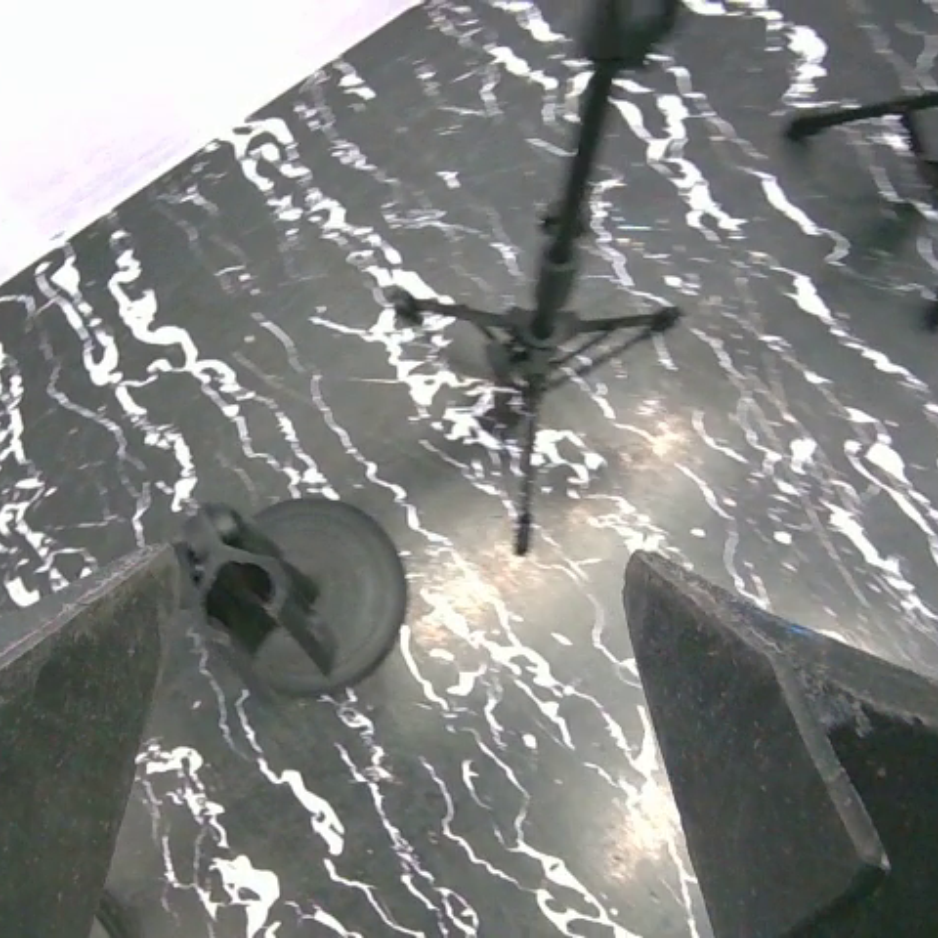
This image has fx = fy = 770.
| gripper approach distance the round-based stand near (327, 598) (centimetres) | 14.5 |
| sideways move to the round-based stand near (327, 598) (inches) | left by 1.8 |
